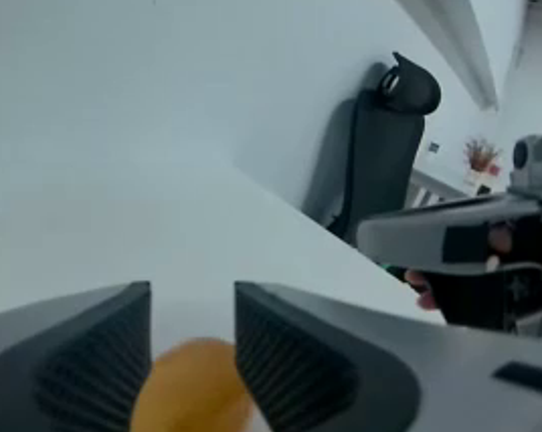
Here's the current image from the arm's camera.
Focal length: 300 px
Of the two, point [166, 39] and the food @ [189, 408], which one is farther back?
Point [166, 39]
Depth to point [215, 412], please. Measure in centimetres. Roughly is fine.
About 17 centimetres
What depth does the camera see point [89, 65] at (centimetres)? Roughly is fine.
About 34 centimetres
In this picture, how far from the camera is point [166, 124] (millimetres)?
About 495 millimetres
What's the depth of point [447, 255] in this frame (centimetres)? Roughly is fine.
About 16 centimetres
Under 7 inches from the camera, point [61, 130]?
No
